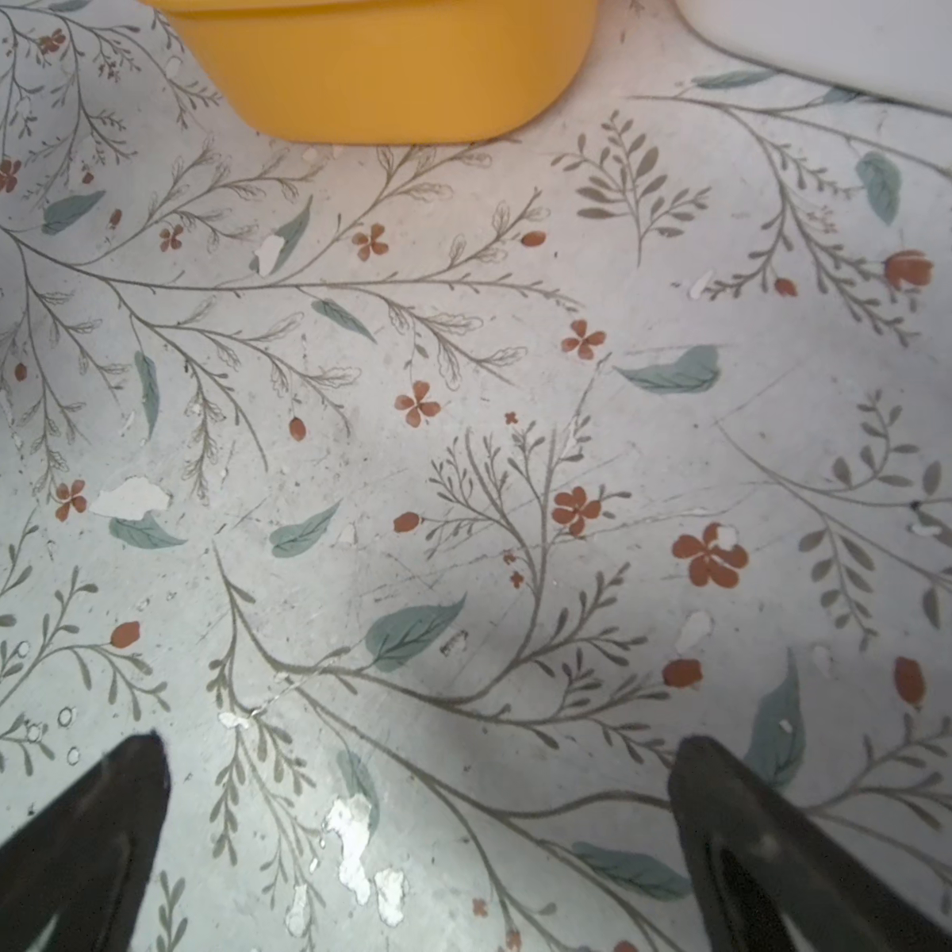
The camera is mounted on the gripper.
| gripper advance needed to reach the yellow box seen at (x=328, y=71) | 13.8 centimeters |
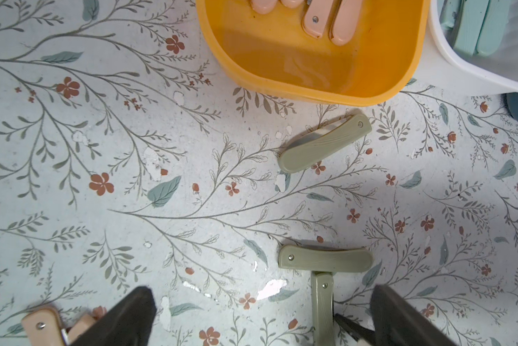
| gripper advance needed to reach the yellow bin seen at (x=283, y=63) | 17.5 centimeters |
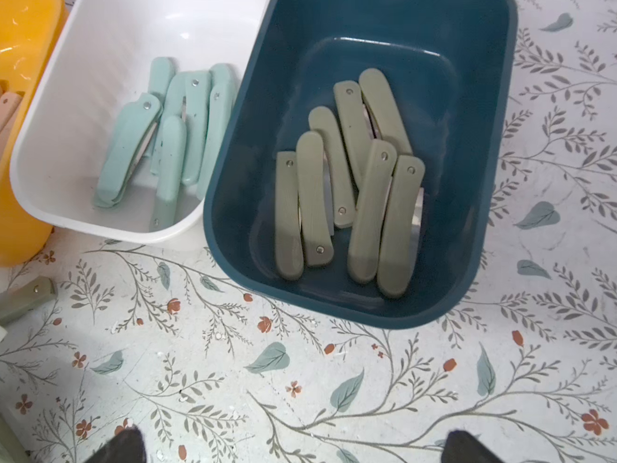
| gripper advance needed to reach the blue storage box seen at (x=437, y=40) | 25.3 centimeters |
